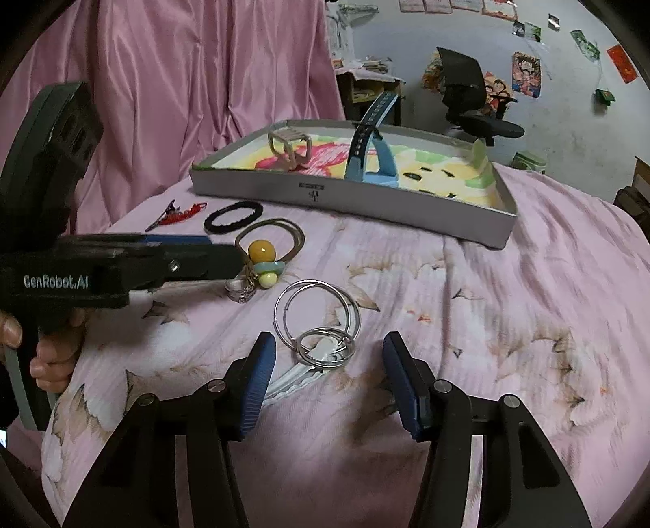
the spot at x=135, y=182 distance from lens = 35.7 cm.
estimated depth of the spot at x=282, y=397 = 10.3 cm.
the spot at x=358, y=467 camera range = 8.0 cm.
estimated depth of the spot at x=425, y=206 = 18.2 cm.
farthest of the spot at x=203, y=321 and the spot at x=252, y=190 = The spot at x=252, y=190.
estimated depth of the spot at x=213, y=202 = 24.3 cm.
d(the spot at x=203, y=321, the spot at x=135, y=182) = 43.6 cm.
